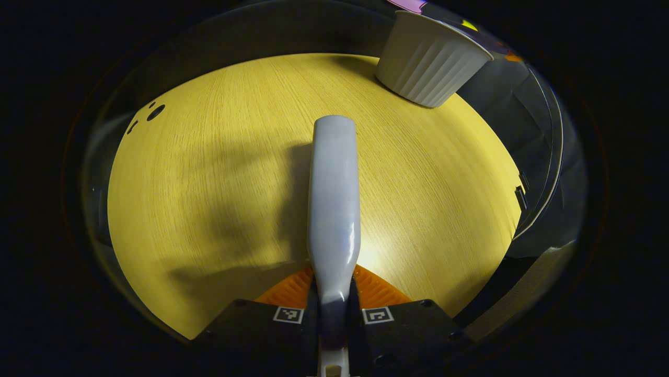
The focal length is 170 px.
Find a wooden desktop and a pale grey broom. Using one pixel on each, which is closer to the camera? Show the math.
Wooden desktop: at (209, 173), depth ≈ 13.2 cm
Pale grey broom: at (334, 193), depth ≈ 9.4 cm
Depths: 9.4 < 13.2
Closer: pale grey broom
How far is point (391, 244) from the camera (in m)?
0.143
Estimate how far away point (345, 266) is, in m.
0.085
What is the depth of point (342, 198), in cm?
9.3
